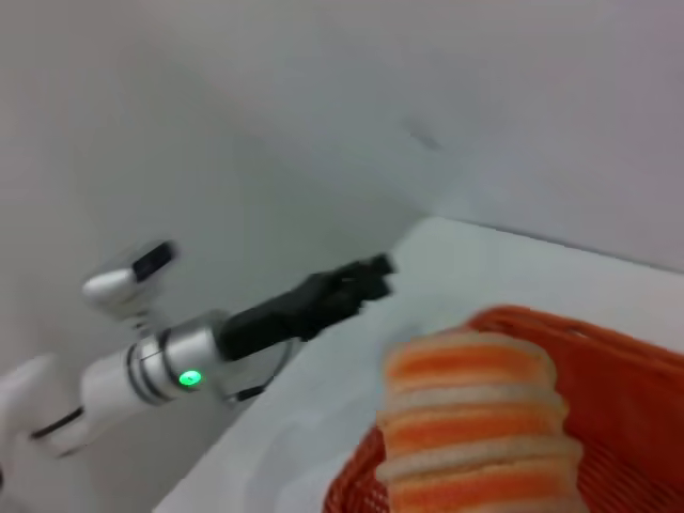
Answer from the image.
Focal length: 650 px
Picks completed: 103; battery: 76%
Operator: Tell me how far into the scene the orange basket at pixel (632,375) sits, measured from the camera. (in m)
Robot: Roughly 0.387 m from the viewpoint.
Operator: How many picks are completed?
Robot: 103 picks have been completed.
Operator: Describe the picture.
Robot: A white robot arm with a black gripper reaches over a white surface, with an orange-red basket and a soft-looking orange and whitish striped object in the foreground.
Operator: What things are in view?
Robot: robot arm, basket, striped soft-looking object, table
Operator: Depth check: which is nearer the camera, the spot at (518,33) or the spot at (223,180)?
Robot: The spot at (518,33).
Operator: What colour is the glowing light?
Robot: bright green
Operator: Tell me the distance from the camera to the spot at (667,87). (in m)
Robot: Depth: 0.407 m.
